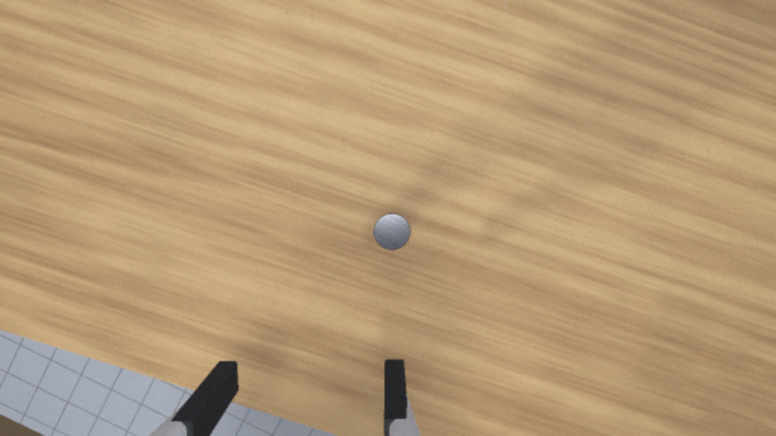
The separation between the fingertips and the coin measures 3.8in.
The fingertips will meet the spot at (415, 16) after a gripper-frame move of 1.6in right, 5.6in up and 3.5in forward.
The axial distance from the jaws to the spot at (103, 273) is 3.4in.
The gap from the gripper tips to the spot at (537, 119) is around 6.5in.
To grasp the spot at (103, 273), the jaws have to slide left.
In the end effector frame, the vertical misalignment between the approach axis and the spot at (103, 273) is 0.5in up.
